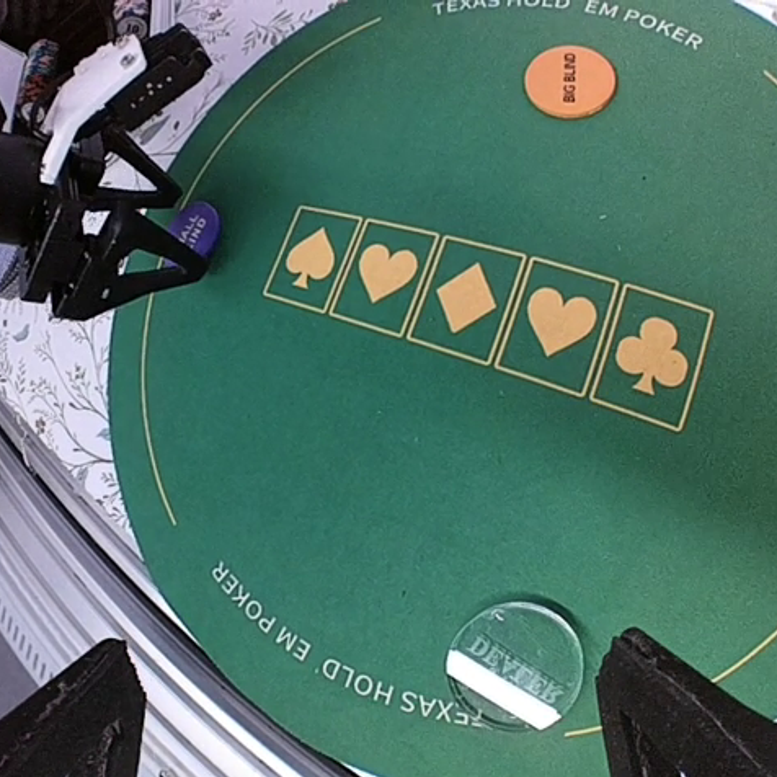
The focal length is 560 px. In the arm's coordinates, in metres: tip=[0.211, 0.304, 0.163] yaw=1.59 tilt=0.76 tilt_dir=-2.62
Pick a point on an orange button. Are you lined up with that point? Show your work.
Orange button: at (573, 82)
Going straight down, the gripper lands at: (513, 570)
Error right in the picture ≈ 0.057 m
Error up in the picture ≈ 0.236 m
Picture right, in the arm's axes = (cos(yaw), sin(yaw)) = (cos(1.59), sin(1.59)) = (-0.019, 1.000)
Picture up, in the arm's axes = (-sin(yaw), cos(yaw)) = (-1.000, -0.019)
Move = error right × picture right + error up × picture up = 0.057 × (-0.019, 1.000) + 0.236 × (-1.000, -0.019) = (-0.237, 0.053) m
Target = tip + move = (0.211, 0.304) + (-0.237, 0.053) = (-0.026, 0.357) m
Length of the move = √((-0.237)² + 0.053²) = 0.243 m
Lined up (within 0.02 m)? 0.243 ≥ 0.02, so no
